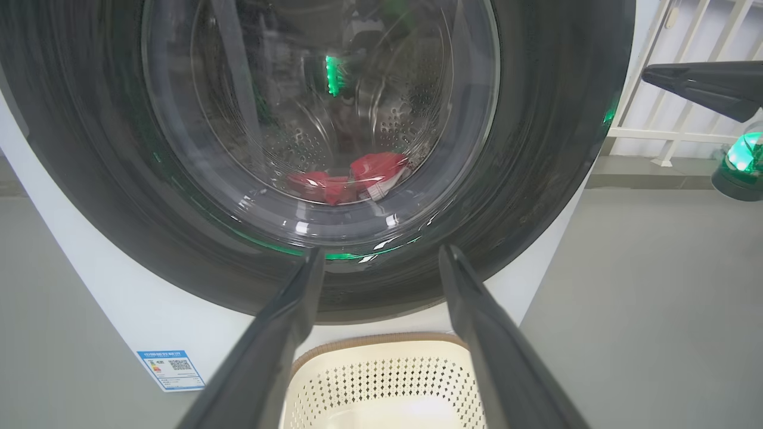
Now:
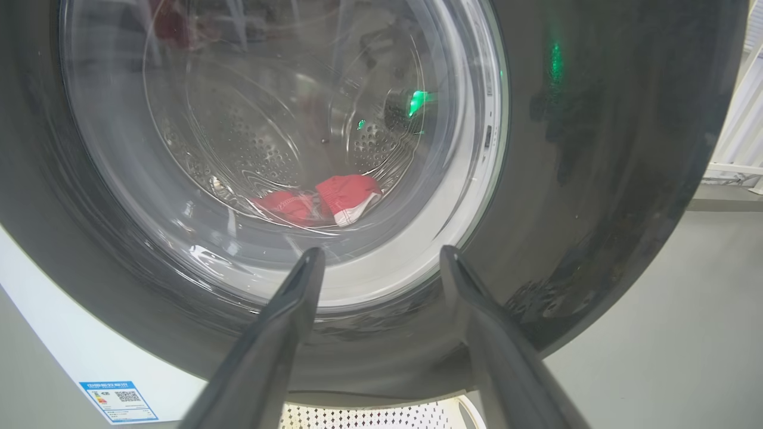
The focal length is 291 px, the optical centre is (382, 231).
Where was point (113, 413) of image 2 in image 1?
[166, 381]
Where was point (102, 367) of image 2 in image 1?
[157, 337]
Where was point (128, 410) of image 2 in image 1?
[180, 378]
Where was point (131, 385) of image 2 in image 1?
[183, 354]
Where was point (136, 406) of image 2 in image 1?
[187, 374]
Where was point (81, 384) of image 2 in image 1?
[139, 353]
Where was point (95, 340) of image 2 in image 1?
[152, 312]
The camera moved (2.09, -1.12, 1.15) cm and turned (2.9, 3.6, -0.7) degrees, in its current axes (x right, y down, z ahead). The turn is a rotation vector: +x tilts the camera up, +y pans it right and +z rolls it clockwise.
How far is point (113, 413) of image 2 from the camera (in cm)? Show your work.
Same point in image 1: (166, 381)
Lens distortion: too large to triangulate
Depth by eye: about 40.4 cm
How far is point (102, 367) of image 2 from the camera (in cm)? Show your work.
Same point in image 1: (157, 337)
Lens distortion: too large to triangulate
Depth by eye: about 35.1 cm
